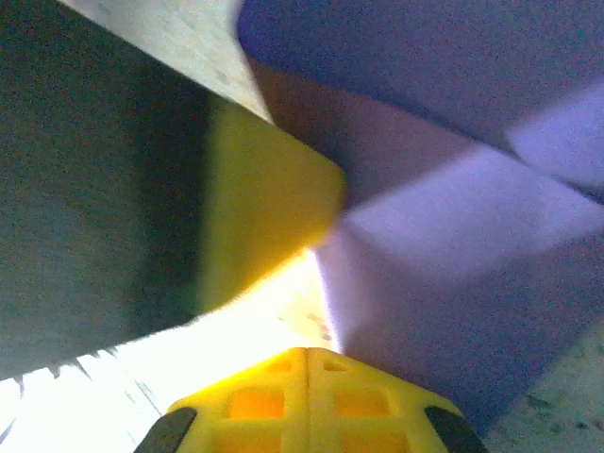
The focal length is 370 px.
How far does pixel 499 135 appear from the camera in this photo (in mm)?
64

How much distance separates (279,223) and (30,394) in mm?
394

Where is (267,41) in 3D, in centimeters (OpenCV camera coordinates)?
(-0.9, -4.6, 9.0)

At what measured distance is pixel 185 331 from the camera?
0.475 feet

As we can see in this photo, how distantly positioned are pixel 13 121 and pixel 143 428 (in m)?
0.195

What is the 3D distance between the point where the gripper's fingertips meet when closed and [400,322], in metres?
0.026

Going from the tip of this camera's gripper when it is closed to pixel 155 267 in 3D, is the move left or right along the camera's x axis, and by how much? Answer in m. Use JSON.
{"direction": "left", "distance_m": 0.023}

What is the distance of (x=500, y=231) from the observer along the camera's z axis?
0.220 feet

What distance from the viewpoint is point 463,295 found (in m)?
0.073

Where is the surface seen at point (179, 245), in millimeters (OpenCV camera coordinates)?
(-18, 2, 55)

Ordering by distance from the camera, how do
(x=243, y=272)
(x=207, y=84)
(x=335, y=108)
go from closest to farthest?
(x=243, y=272) → (x=335, y=108) → (x=207, y=84)

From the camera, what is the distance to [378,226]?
8.2cm

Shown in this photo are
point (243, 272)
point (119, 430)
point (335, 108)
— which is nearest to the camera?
point (243, 272)

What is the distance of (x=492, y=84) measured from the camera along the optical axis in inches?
2.48

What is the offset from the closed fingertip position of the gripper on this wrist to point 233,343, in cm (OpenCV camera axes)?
(-2.5, 0.4, 3.3)

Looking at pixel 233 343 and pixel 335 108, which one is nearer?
pixel 335 108

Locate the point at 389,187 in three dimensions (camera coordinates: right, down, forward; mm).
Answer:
(18, -9, 79)

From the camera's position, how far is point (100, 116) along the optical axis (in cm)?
4.6

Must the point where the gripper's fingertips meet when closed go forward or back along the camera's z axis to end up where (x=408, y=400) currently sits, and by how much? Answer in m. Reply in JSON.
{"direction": "back", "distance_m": 0.028}

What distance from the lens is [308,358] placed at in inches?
3.25

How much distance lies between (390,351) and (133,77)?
76 mm

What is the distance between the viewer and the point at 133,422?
0.649 ft

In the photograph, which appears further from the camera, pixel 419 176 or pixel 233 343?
pixel 233 343

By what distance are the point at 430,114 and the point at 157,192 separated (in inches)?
2.03

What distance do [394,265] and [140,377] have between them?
6.15 inches

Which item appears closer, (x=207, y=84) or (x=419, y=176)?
(x=419, y=176)

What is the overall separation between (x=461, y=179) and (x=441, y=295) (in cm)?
2.4
